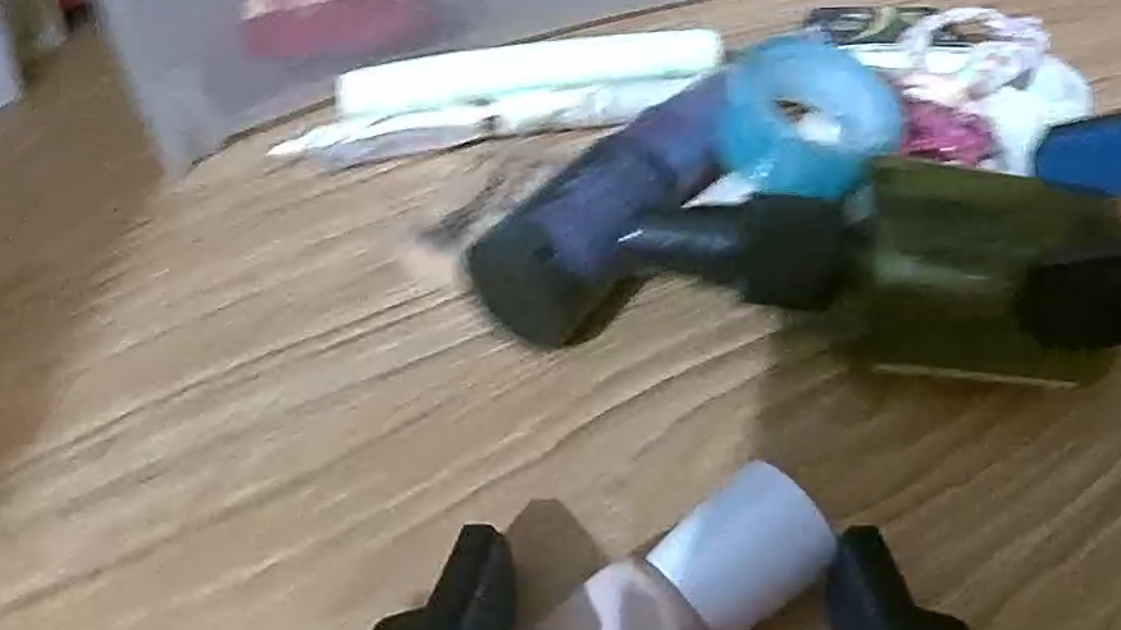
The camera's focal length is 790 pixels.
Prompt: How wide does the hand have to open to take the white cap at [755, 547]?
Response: 23 millimeters

